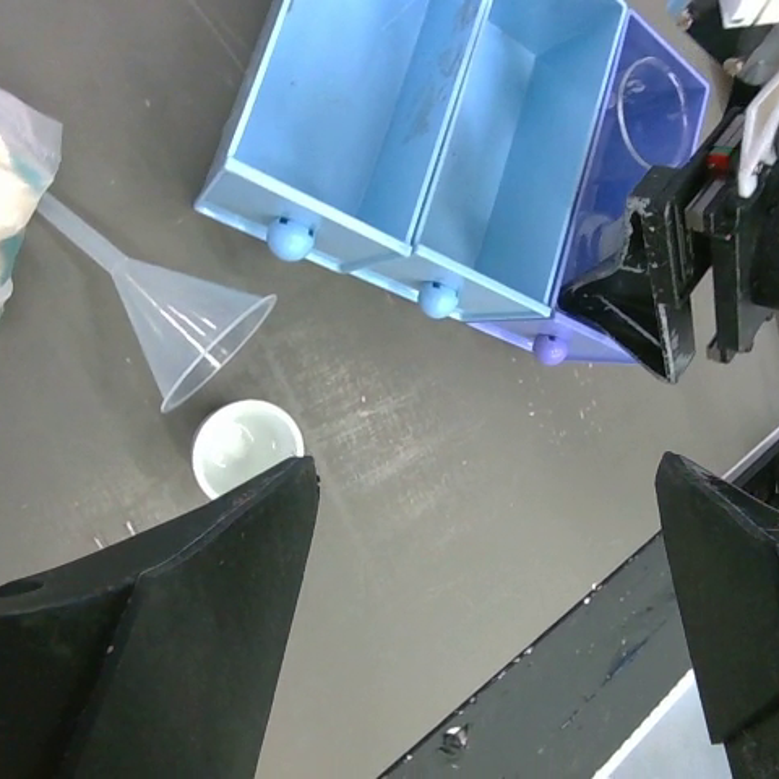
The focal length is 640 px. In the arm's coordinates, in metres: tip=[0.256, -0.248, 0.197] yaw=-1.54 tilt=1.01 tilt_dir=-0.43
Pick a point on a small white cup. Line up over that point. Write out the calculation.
Small white cup: at (242, 438)
Going straight down, the gripper lands at: (293, 435)
Gap right in the picture ≈ -0.018 m
Gap up in the picture ≈ 0.000 m
Picture right, in the arm's axes = (cos(yaw), sin(yaw)) = (cos(-1.54), sin(-1.54)) = (0.031, -1.000)
Picture up, in the arm's axes = (-sin(yaw), cos(yaw)) = (1.000, 0.031)
Move = gap right × picture right + gap up × picture up = -0.018 × (0.031, -1.000) + 0.000 × (1.000, 0.031) = (-0.001, 0.018) m
Target = tip + move = (0.256, -0.248) + (-0.001, 0.018) = (0.255, -0.230) m
Distance to move = √((-0.001)² + 0.018²) = 0.018 m
Lined up before moving (within 0.02 m)? 0.018 < 0.02, so yes
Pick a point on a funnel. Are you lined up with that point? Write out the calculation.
Funnel: at (192, 323)
Going straight down, the gripper lands at: (293, 435)
Gap right in the picture ≈ -0.040 m
Gap up in the picture ≈ 0.046 m
Picture right, in the arm's axes = (cos(yaw), sin(yaw)) = (cos(-1.54), sin(-1.54)) = (0.031, -1.000)
Picture up, in the arm's axes = (-sin(yaw), cos(yaw)) = (1.000, 0.031)
Move = gap right × picture right + gap up × picture up = -0.040 × (0.031, -1.000) + 0.046 × (1.000, 0.031) = (0.045, 0.041) m
Target = tip + move = (0.256, -0.248) + (0.045, 0.041) = (0.301, -0.207) m
Distance to move = √(0.045² + 0.041²) = 0.061 m
Lined up (within 0.02 m)? 0.061 ≥ 0.02, so no
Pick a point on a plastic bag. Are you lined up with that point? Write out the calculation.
Plastic bag: at (5, 142)
Going straight down, the gripper lands at: (293, 435)
Gap right in the picture ≈ -0.098 m
Gap up in the picture ≈ 0.103 m
Picture right, in the arm's axes = (cos(yaw), sin(yaw)) = (cos(-1.54), sin(-1.54)) = (0.031, -1.000)
Picture up, in the arm's axes = (-sin(yaw), cos(yaw)) = (1.000, 0.031)
Move = gap right × picture right + gap up × picture up = -0.098 × (0.031, -1.000) + 0.103 × (1.000, 0.031) = (0.100, 0.101) m
Target = tip + move = (0.256, -0.248) + (0.100, 0.101) = (0.356, -0.147) m
Distance to move = √(0.100² + 0.101²) = 0.142 m
Lined up (within 0.02 m)? 0.142 ≥ 0.02, so no
